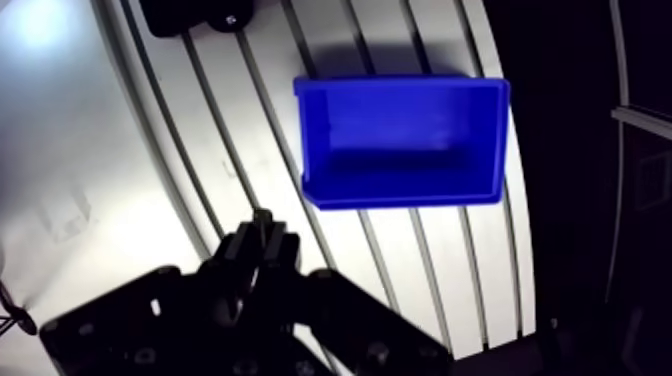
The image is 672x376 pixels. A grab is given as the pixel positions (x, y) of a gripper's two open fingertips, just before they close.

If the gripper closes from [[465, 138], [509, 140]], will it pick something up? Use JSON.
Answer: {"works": true}

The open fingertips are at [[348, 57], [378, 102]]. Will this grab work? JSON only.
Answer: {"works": true}

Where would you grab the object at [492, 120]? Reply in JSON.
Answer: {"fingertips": [[392, 219], [397, 156]]}

